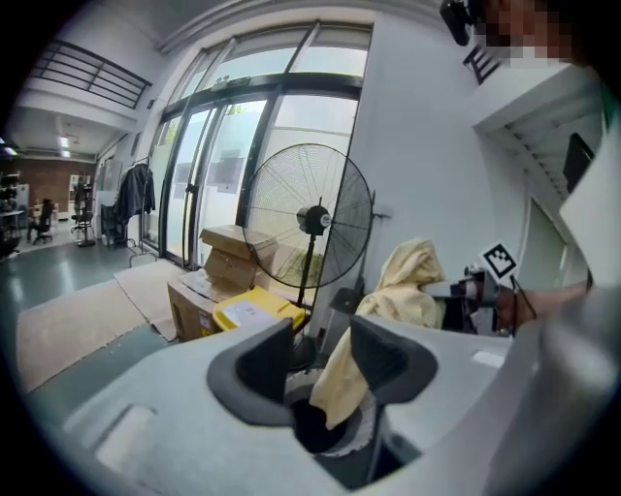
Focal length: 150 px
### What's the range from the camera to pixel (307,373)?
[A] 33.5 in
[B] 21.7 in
B

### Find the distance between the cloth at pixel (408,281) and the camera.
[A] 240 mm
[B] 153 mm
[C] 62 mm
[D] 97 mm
A

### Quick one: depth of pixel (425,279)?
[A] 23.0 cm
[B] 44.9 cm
A

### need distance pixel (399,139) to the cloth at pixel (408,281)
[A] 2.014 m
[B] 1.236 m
B

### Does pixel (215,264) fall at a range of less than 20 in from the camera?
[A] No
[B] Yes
A

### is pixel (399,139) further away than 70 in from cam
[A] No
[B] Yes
A

